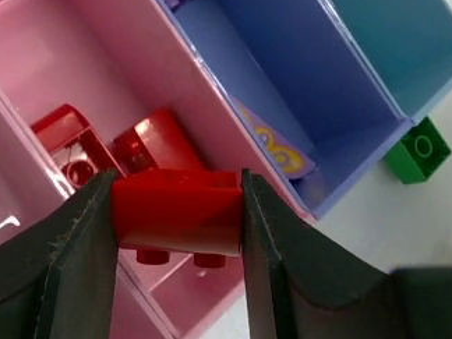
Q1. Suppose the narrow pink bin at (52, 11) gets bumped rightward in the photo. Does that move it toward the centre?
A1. yes

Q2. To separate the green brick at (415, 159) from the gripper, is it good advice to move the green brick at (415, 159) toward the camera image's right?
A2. yes

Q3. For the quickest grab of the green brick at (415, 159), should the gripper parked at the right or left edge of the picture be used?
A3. right

